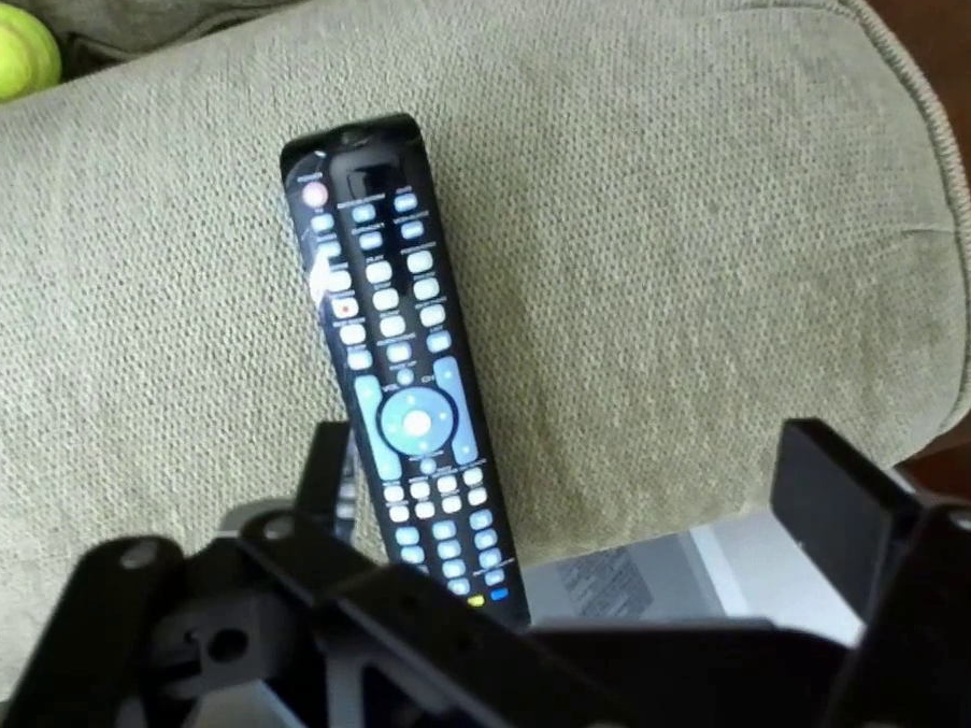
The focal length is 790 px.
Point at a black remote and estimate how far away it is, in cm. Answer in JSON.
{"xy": [355, 167], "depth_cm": 24.3}
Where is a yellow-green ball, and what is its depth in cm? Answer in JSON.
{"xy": [1, 43], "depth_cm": 43.9}
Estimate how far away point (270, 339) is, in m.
0.295
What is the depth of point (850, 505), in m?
0.134
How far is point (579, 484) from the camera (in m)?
0.317
